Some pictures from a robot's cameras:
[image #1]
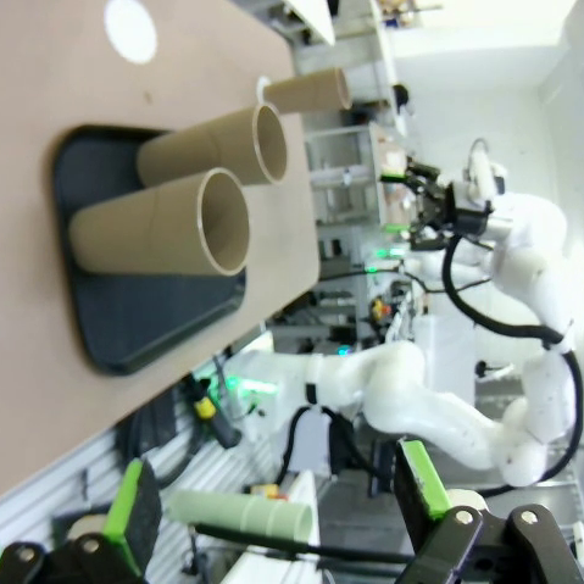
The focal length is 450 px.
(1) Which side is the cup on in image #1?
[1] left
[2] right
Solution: 1
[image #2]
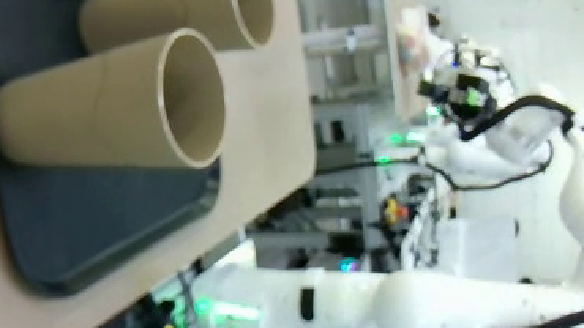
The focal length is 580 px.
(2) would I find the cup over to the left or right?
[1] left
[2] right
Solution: 1
